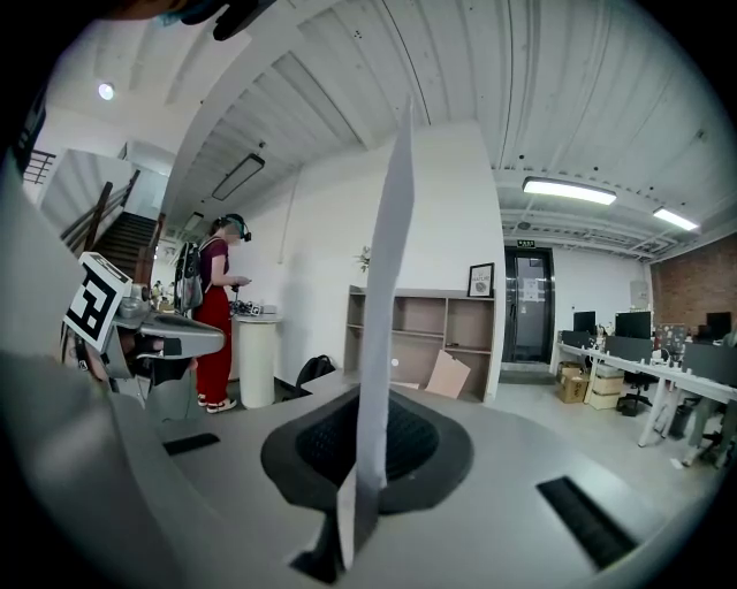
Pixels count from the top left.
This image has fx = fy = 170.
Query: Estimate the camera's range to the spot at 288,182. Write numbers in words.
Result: two hundred eight centimetres
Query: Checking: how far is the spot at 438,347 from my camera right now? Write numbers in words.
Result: one hundred eight centimetres
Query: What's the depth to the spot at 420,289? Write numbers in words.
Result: one hundred eighteen centimetres
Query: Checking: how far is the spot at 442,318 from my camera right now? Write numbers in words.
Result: one hundred ten centimetres
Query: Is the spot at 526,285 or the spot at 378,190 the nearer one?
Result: the spot at 378,190
